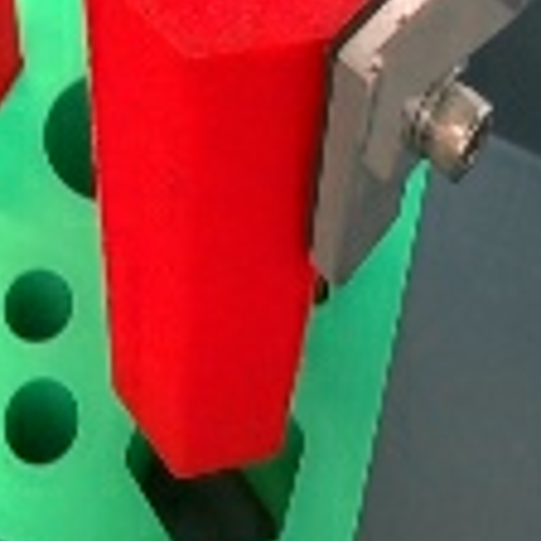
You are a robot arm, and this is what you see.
(1) What's the distance from my viewpoint to the spot at pixel (229, 456)? No need to be exact.
Solution: The depth is 195 mm.
(2) Checking: how far is the spot at pixel (214, 248) from my camera right now? No need to be exact.
Solution: That's 142 mm.
(3) For the log: distance between the spot at pixel (156, 480) and the spot at pixel (132, 427)? No need to be exact.
Solution: I get 49 mm.
